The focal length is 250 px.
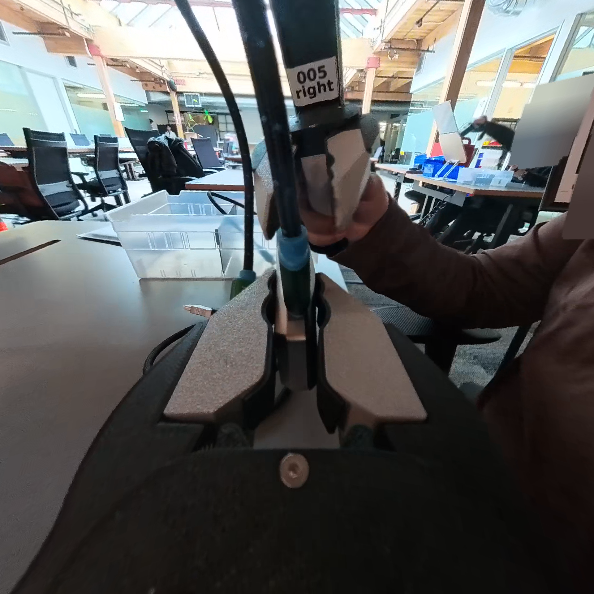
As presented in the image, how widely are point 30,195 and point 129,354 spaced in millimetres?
2747

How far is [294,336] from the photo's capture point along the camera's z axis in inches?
3.98

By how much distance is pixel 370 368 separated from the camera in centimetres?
7.6

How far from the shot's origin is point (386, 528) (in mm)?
43

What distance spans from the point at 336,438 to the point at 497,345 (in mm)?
1705

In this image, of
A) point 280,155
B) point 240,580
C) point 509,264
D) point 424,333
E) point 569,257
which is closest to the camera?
point 240,580

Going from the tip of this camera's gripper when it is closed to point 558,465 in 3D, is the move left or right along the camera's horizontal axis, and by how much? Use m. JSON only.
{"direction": "right", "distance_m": 0.209}

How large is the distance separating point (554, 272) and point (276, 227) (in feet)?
1.193

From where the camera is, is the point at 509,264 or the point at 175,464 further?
the point at 509,264

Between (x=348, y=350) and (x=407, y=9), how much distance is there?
633.6 cm

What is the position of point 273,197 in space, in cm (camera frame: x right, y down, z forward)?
(-1.3, -5.7, 14.2)

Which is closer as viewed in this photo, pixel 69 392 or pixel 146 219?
pixel 69 392

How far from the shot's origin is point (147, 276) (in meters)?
0.390

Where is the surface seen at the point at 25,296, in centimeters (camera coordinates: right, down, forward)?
(-37.3, -0.1, 34.2)

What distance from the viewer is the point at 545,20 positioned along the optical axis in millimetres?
3161

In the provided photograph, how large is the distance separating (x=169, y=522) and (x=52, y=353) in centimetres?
30.8

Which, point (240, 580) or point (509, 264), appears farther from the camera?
point (509, 264)

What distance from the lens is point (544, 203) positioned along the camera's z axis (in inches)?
25.09

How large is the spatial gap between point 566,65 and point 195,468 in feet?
18.448

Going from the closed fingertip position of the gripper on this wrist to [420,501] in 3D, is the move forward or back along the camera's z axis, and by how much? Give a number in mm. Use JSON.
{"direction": "back", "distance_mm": 106}

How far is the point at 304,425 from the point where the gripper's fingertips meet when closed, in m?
0.124

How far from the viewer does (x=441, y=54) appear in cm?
477.4

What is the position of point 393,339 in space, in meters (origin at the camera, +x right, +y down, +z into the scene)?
(0.034, 0.015, 0.086)

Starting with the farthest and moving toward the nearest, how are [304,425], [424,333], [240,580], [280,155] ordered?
1. [424,333]
2. [304,425]
3. [280,155]
4. [240,580]

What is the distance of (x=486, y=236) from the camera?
93.33 inches

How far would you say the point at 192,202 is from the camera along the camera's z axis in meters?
0.519

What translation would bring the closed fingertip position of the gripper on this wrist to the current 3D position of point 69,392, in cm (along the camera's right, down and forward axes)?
(-19.6, 9.8, 6.3)
